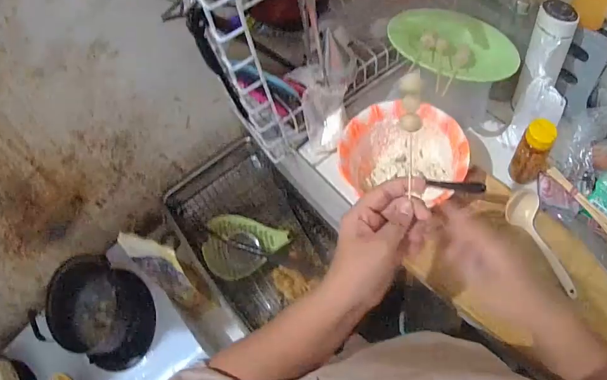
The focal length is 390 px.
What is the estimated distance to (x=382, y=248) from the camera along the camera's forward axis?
0.33 meters

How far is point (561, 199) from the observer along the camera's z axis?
507 mm

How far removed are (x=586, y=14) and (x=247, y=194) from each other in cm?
78.6

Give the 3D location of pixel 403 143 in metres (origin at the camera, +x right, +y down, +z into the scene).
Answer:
(0.158, -0.073, 0.603)

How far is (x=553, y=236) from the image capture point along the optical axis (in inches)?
18.89

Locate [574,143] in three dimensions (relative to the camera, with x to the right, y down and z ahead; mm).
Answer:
(435, -67, 517)

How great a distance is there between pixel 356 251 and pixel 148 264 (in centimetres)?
48.7

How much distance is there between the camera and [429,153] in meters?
0.59

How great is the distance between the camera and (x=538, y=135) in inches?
17.88

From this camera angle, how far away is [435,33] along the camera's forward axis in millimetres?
519

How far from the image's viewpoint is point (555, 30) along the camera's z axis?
426 mm

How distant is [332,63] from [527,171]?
35.0 centimetres

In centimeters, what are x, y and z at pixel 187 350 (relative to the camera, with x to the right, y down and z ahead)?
(-22.3, 29.6, 65.9)

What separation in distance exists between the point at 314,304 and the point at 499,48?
450 mm

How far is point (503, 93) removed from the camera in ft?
2.11

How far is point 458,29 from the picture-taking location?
53.4 centimetres
